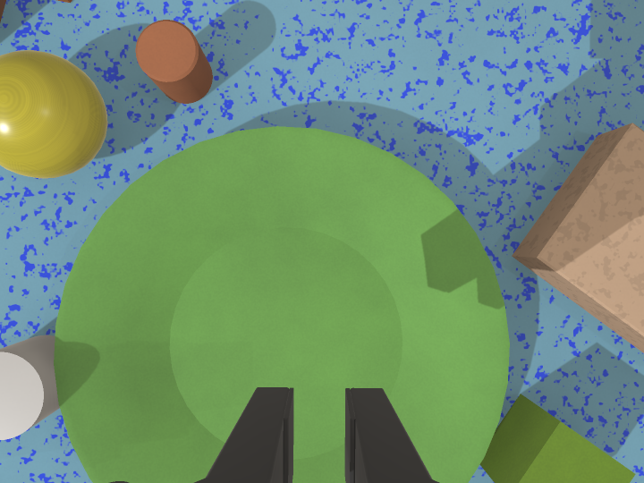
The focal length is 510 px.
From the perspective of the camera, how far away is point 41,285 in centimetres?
19.7

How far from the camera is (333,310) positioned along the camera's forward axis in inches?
7.74

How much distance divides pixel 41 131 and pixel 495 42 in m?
0.170

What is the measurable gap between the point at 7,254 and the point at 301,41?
0.141 metres

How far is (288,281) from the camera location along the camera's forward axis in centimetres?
19.6

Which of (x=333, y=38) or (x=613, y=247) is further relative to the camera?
(x=333, y=38)

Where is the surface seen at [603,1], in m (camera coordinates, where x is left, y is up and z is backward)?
(-0.114, 0.097, -0.205)

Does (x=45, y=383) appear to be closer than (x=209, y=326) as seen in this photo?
Yes

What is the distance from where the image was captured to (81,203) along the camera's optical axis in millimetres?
197

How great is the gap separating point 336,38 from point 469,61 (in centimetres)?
5.4

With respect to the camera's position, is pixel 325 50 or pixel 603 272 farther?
pixel 325 50

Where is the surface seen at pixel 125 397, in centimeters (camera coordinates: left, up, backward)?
(7.2, -5.7, -18.5)

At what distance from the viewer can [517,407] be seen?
0.653 ft

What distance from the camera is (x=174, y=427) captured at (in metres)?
0.191

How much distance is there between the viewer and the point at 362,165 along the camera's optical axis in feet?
0.597

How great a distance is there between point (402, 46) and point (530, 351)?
0.132 meters

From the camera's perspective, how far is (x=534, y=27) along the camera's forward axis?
0.204m
